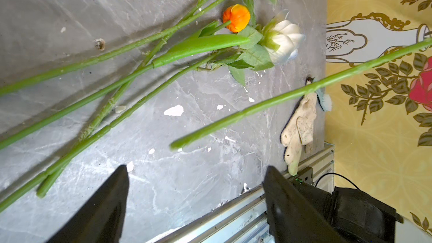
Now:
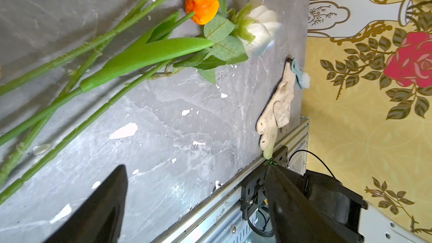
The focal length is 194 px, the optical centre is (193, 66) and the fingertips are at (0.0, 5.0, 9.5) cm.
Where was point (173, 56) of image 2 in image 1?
[218, 47]
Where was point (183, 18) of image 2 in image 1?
[221, 25]
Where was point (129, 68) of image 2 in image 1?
[187, 53]
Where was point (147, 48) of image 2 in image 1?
[199, 40]
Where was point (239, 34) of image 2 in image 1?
[265, 44]
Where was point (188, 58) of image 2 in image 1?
[224, 57]
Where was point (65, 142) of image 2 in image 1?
[135, 107]
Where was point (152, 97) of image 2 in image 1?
[196, 87]
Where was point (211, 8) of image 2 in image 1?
[244, 18]
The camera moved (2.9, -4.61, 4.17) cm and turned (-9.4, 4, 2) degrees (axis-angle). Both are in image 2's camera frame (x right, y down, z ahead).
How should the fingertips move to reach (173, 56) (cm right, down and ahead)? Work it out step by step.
Match in image 1: (218, 47)
Lens distortion: small
Without the rotation = (218, 47) rotated by (9.4, -4, -2) degrees = (204, 14)
Shift in y = 14 - 56 = -42 px
Pixels from centre = 14 - 66 = -52 px
Depth = (focal length * move down - pixels from centre * move ahead) / shift = (194 * (-4.61) - (-52) * 4.17) / (-42) = (-894.34 - (-216.84)) / (-42) = -677.5 / (-42) = 16.1 cm
Right of the camera = (x - centre x) * depth / focal length = (173 - 193) * 16.1 / 194 = -1.7 cm
Down from the camera = (y - centre y) * depth / focal length = (56 - 66) * 16.1 / 194 = -0.8 cm
From the fingertips = (right, down, depth) - fingertips = (-1.7, -0.8, 16.1) - (0.0, 5.0, 9.5) = (-1.7, -5.8, 6.6) cm
Would closing now pinch that exact spot? no
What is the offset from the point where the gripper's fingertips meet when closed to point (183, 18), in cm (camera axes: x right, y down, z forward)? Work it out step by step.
Match in image 1: (221, 25)
Lens distortion: small
Without the rotation = (221, 25) rotated by (9.4, -4, -2) degrees = (206, -10)
Shift in y = -10 - 18 = -28 px
Pixels from centre = -10 - 66 = -76 px
Depth = (focal length * move down - pixels from centre * move ahead) / shift = (194 * (-4.61) - (-76) * 4.17) / (-28) = (-894.34 - (-316.92)) / (-28) = -577.42 / (-28) = 20.6 cm
Right of the camera: about -1.0 cm
Down from the camera: about -4.8 cm
From the fingertips = (right, down, depth) - fingertips = (-1.0, -4.8, 20.6) - (0.0, 5.0, 9.5) = (-1.0, -9.8, 11.1) cm
Would closing now pinch that exact spot? no
